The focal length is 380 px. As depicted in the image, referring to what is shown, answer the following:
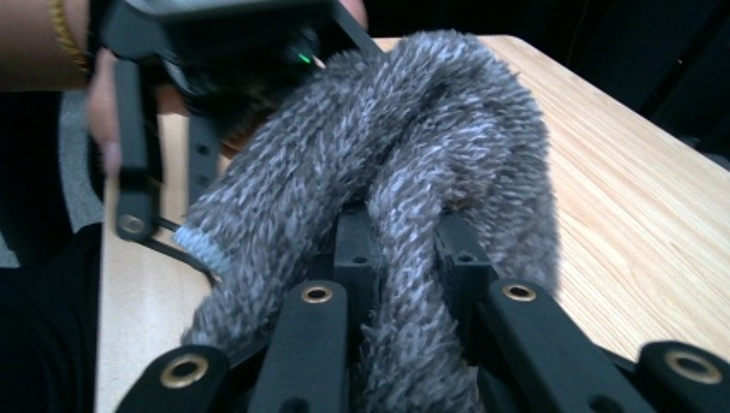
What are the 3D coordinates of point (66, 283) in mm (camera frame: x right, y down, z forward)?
(-227, 59, 283)

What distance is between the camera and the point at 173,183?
28.5 cm

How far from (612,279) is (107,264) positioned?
1.137ft

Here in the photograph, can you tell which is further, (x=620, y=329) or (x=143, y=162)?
(x=620, y=329)

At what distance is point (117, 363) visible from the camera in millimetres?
189

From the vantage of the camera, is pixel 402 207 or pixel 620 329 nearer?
pixel 402 207

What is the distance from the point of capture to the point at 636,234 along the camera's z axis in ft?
1.04

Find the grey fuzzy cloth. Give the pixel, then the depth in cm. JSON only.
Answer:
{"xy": [388, 162], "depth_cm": 9.4}

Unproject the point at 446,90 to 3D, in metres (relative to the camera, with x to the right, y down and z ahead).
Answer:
(0.021, -0.030, 0.096)

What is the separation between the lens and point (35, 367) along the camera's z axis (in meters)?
0.23

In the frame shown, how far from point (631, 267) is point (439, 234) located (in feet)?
0.93

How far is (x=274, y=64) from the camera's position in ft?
0.41

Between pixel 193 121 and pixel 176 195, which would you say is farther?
pixel 176 195

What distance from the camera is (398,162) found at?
93 millimetres

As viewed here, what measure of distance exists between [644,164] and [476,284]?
17.04 inches

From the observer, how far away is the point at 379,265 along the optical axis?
0.269ft

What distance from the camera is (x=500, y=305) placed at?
6.6cm

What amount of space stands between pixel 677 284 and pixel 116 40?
375 mm
